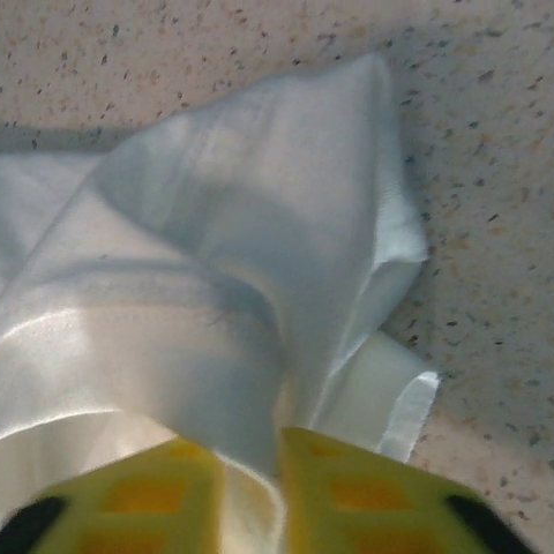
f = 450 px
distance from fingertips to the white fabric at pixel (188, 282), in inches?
About 1.4 inches
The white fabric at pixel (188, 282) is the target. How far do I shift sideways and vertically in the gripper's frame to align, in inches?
Left 0.5 inches, up 1.3 inches
